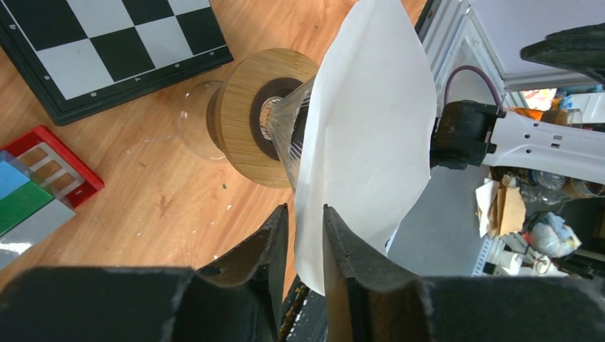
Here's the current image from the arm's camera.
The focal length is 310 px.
How far ahead, along the approach direction, is the block tray at (x=77, y=174) from the gripper fingers? -> ~81 millimeters
Do you need to move left to be aligned with the coffee filter at (x=364, y=121)? -> nope
how much further does the gripper need to advance to be level with the dripper at (x=239, y=107) -> ~79 millimeters
What direction, left or right, puts the gripper in line with the block tray at (x=77, y=174)? -> left
Within 24 millimeters, is the end effector aimed at the dripper at (x=239, y=107)? -> nope
